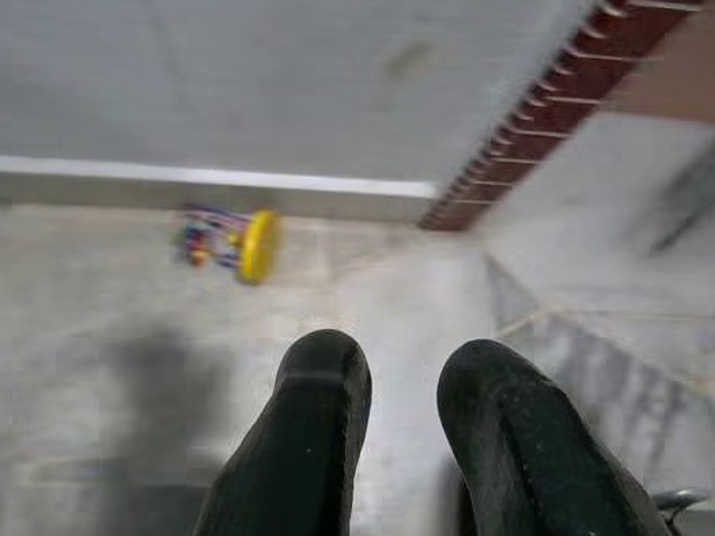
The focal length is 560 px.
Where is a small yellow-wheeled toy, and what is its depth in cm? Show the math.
Pixel: (229, 241)
Edges: (184, 228), (275, 250)
Size in the image = sqrt((275 - 184)**2 + (250 - 228)**2) = 94 px
True size ~ 11.2 cm
Depth = focal length * true size / size in the image = 560 * 11.2 / 94 = 66.7 cm
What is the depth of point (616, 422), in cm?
74.7
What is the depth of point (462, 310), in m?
0.727
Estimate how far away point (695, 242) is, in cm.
84.1
